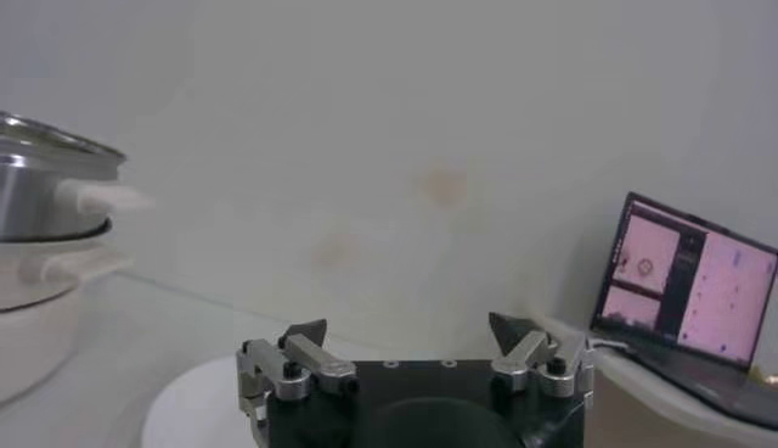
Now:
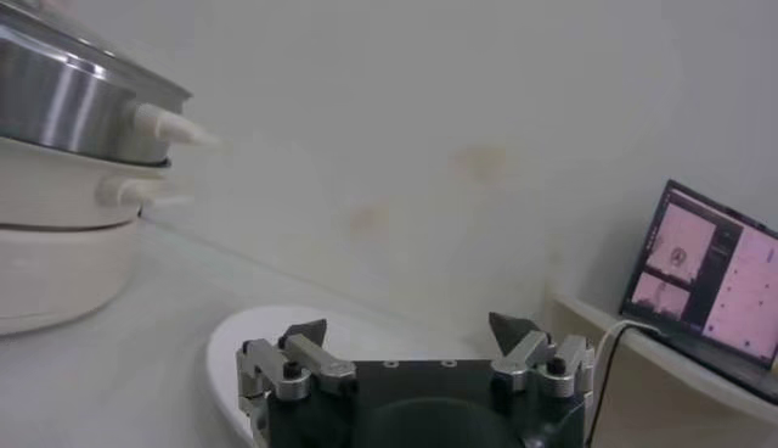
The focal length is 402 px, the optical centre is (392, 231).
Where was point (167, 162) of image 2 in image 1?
[107, 225]
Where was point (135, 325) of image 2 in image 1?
[81, 395]
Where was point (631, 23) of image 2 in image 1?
[579, 42]
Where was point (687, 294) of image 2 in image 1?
[657, 303]
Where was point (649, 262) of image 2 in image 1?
[616, 275]
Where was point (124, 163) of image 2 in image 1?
[51, 241]
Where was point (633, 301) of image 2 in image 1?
[604, 316]
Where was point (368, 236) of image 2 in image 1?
[337, 271]
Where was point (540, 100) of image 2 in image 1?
[496, 123]
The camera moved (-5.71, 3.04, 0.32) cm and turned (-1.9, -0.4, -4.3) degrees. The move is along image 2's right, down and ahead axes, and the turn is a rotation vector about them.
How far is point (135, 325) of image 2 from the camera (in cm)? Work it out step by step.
Same point in image 1: (81, 395)
Lens distortion: small
Corrected for the turn = (81, 395) rotated by (1.9, 0.4, 4.3) degrees = (78, 356)
Shift in x = 78 - 135 = -57 px
Pixels from centre = 78 - 392 = -314 px
Depth = (focal length * move right - pixels from centre * move ahead) / shift = (402 * (-5.71) - (-314) * 0.32) / (-57) = (-2295.42 - (-100.48)) / (-57) = -2194.94 / (-57) = 38.5 cm
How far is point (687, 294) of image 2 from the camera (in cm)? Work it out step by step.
Same point in image 1: (657, 303)
Lens distortion: small
Corrected for the turn = (657, 303) rotated by (1.9, 0.4, 4.3) degrees = (654, 309)
Shift in x = 654 - 687 = -33 px
Pixels from centre = 654 - 392 = 262 px
Depth = (focal length * move right - pixels from centre * move ahead) / shift = (402 * (-5.71) - 262 * 0.32) / (-33) = (-2295.42 - 83.84) / (-33) = -2379.26 / (-33) = 72.1 cm
